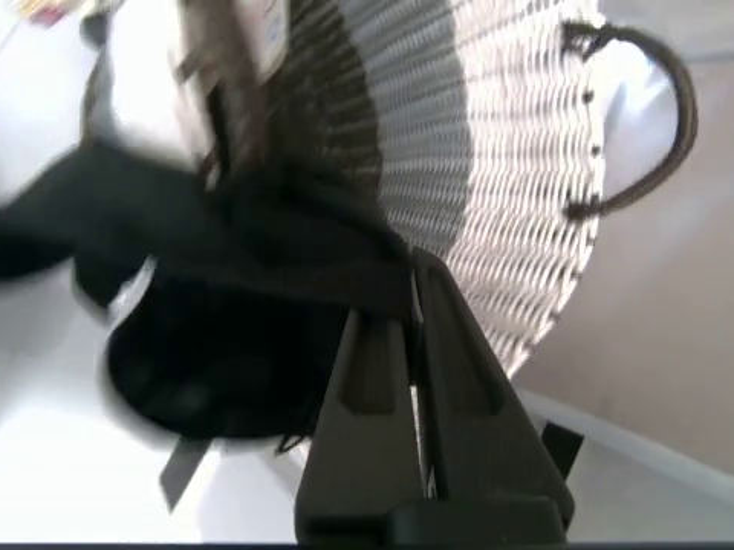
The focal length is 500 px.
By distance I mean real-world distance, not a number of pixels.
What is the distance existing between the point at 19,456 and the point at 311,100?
22.79 inches

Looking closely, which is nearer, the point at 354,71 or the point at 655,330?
the point at 354,71

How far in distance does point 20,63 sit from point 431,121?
18.26 inches

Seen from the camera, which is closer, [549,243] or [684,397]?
[549,243]

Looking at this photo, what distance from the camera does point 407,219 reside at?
22.31 inches

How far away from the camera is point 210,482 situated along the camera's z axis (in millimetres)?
611

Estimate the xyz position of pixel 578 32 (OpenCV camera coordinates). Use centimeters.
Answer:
(15.5, -17.7, 35.9)

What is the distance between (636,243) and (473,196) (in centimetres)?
63.5

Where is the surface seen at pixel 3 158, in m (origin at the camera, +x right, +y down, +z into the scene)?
(-0.412, -0.133, 0.546)

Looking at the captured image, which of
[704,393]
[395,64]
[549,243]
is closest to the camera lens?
[549,243]

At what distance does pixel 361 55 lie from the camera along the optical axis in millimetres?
554

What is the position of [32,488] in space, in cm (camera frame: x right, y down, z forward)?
(-42.6, 27.2, 61.4)

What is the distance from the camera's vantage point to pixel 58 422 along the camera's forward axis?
0.624m

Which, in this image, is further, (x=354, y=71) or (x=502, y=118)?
(x=354, y=71)

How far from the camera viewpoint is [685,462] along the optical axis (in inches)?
30.51

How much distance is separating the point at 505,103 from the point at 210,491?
553 mm

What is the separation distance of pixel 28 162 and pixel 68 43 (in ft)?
0.479

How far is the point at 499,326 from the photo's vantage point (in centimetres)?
41.1

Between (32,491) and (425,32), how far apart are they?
71.7cm

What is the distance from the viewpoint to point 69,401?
0.627m

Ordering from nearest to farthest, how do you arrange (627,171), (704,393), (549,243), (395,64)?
(549,243) < (395,64) < (704,393) < (627,171)

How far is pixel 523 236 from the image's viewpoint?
44.1cm

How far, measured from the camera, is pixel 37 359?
0.602 meters
